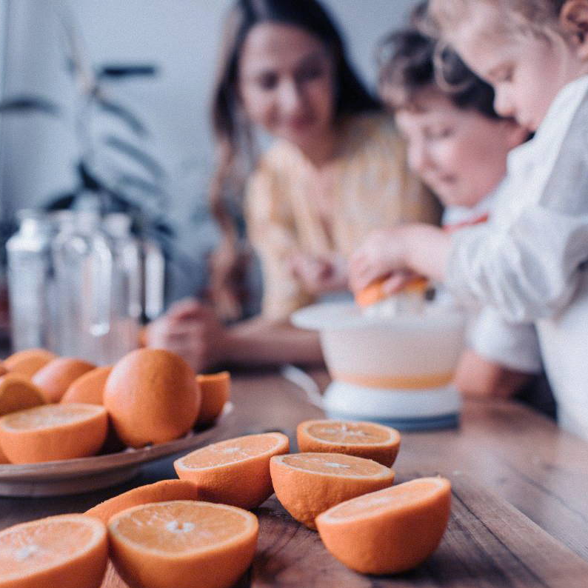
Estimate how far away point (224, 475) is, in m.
0.534
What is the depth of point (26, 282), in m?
1.391
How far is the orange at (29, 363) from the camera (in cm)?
84.2
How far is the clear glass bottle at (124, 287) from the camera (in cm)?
139.8
